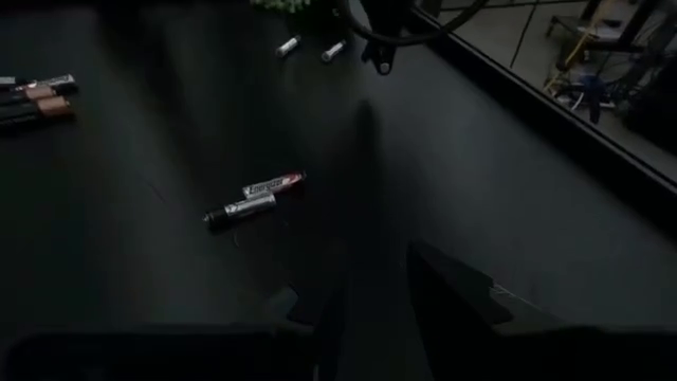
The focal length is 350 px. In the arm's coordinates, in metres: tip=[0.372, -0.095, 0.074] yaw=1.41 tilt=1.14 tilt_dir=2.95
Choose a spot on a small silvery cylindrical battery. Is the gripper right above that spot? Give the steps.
Small silvery cylindrical battery: at (229, 213)
Going straight down, the gripper lands at: (350, 349)
Offset right in the picture ≈ -0.074 m
Offset up in the picture ≈ 0.075 m
Picture right, in the arm's axes = (cos(yaw), sin(yaw)) = (cos(1.41), sin(1.41)) = (0.160, 0.987)
Picture up, in the arm's axes = (-sin(yaw), cos(yaw)) = (-0.987, 0.160)
Move = offset right × picture right + offset up × picture up = -0.074 × (0.160, 0.987) + 0.075 × (-0.987, 0.160) = (-0.086, -0.061) m
Target = tip + move = (0.372, -0.095) + (-0.086, -0.061) = (0.286, -0.156) m
Length of the move = √((-0.086)² + (-0.061)²) = 0.105 m
Lined up (within 0.02 m)? 0.105 ≥ 0.02, so no
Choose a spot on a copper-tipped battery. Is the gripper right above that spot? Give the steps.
Copper-tipped battery: at (53, 107)
Going straight down, the gripper lands at: (350, 349)
Offset right in the picture ≈ -0.224 m
Offset up in the picture ≈ 0.162 m
Picture right, in the arm's axes = (cos(yaw), sin(yaw)) = (cos(1.41), sin(1.41)) = (0.160, 0.987)
Picture up, in the arm's axes = (-sin(yaw), cos(yaw)) = (-0.987, 0.160)
Move = offset right × picture right + offset up × picture up = -0.224 × (0.160, 0.987) + 0.162 × (-0.987, 0.160) = (-0.196, -0.195) m
Target = tip + move = (0.372, -0.095) + (-0.196, -0.195) = (0.176, -0.290) m
Length of the move = √((-0.196)² + (-0.195)²) = 0.276 m
Lined up (within 0.02 m)? 0.276 ≥ 0.02, so no
